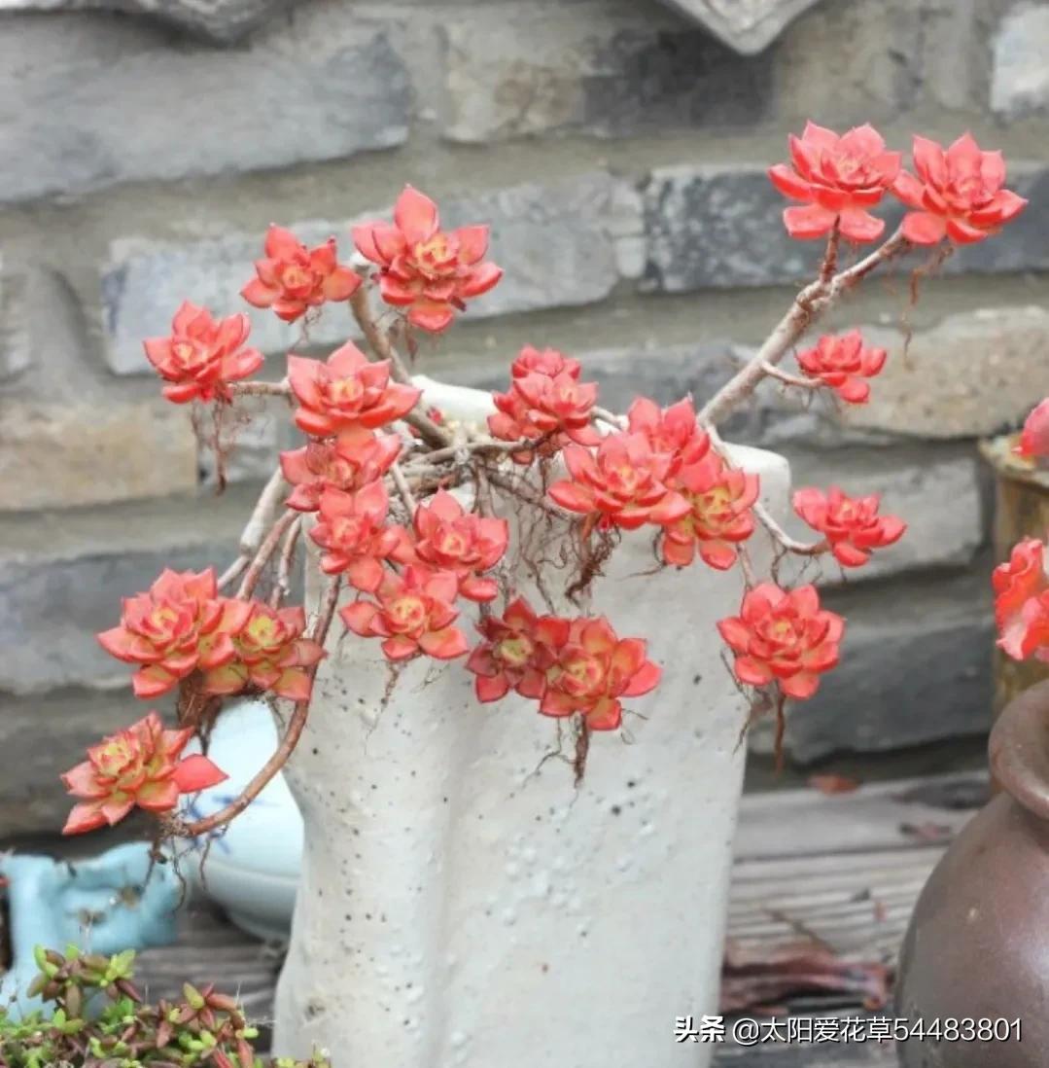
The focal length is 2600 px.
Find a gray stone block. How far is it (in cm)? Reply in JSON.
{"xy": [525, 244], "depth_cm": 112.2}
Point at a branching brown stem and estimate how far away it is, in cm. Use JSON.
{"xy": [797, 324], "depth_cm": 86.4}
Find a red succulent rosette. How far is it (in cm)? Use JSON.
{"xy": [134, 774], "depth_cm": 77.4}
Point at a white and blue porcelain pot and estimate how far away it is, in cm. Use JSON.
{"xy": [254, 833], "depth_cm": 102.7}
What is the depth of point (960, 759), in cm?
127.4
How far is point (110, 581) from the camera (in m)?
1.11
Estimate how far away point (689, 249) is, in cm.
114.3
